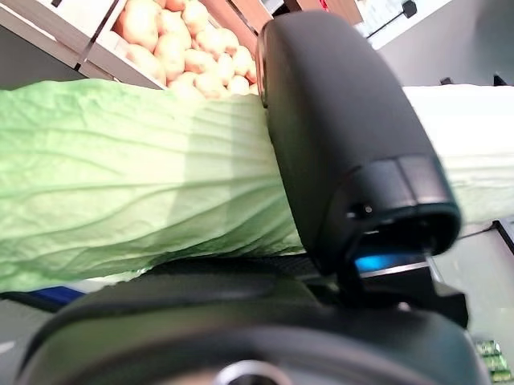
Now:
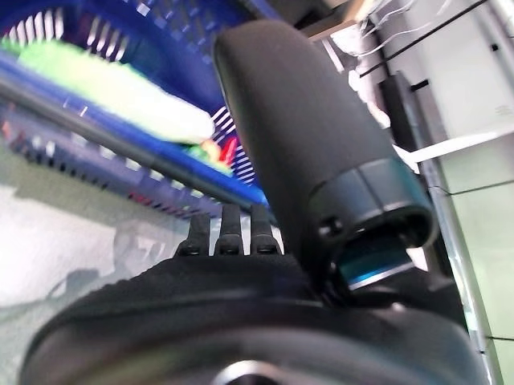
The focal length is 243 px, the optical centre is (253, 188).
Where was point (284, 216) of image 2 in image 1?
on the gripper
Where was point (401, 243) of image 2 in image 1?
on the gripper
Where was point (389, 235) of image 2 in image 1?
on the gripper
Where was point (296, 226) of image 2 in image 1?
on the gripper
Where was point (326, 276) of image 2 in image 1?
on the gripper
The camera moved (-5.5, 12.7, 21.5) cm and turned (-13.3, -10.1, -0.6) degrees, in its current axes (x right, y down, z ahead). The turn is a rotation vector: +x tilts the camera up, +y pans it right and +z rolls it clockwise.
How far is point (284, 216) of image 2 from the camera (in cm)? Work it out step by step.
Same point in image 1: it moves with the camera, so can't triangulate
Depth by eye ≈ 6.5 cm
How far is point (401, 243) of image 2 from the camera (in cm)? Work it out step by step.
Same point in image 1: it moves with the camera, so can't triangulate
Depth by eye ≈ 5.8 cm
